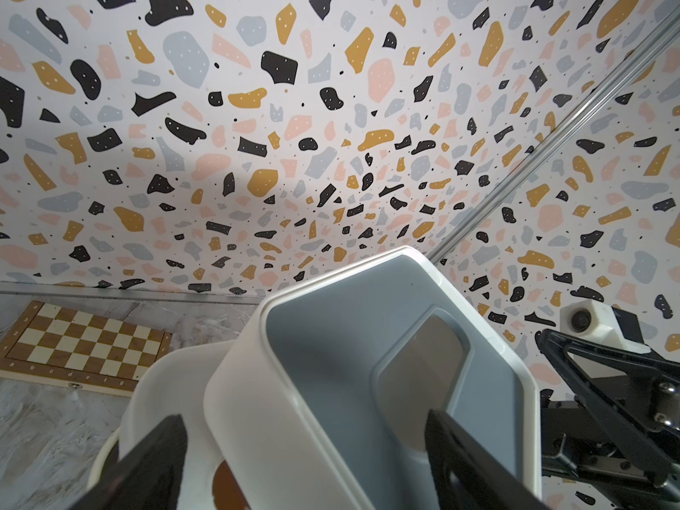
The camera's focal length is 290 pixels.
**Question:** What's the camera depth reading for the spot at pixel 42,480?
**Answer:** It's about 34.9 centimeters away.

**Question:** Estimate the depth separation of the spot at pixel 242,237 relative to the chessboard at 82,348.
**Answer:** My estimate is 18.3 centimeters.

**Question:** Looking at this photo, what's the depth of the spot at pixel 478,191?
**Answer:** That's 82.4 centimeters.

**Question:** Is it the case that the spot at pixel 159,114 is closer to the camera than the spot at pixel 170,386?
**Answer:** no

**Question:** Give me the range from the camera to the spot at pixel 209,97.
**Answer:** About 41.3 centimeters.

